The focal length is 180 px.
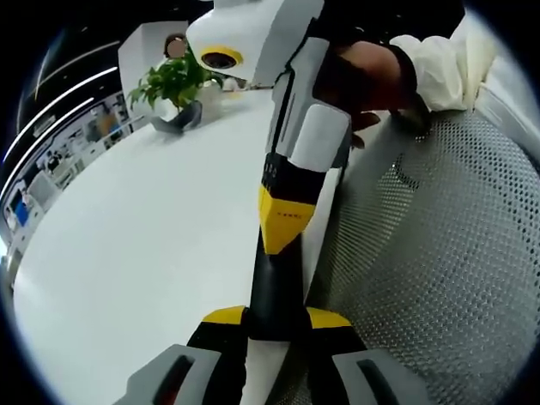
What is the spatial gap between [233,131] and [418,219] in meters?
0.420

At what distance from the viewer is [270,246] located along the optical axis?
10.6 cm

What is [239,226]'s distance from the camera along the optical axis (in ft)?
0.611

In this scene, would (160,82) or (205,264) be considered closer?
(205,264)

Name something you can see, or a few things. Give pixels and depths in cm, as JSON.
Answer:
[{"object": "potted plant", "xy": [172, 81], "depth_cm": 42.5}, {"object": "white table", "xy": [141, 245], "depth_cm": 17.3}, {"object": "remote", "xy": [276, 283], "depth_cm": 10.9}]

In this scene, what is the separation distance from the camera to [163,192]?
250 millimetres

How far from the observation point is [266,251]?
0.357ft

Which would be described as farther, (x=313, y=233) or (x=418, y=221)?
(x=313, y=233)

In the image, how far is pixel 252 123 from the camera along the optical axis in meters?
0.456

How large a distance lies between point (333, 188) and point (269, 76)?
0.152 meters

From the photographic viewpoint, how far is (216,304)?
0.124 metres

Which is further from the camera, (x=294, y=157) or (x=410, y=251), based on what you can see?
(x=410, y=251)

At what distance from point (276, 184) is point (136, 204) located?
26.5cm

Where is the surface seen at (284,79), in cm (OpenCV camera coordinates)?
(0.9, -8.2, 10.0)

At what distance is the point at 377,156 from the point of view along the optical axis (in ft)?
0.581

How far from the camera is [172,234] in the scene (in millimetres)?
183

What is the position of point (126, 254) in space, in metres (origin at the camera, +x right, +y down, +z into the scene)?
(-0.176, 0.058, 0.163)

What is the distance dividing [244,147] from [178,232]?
0.702 ft
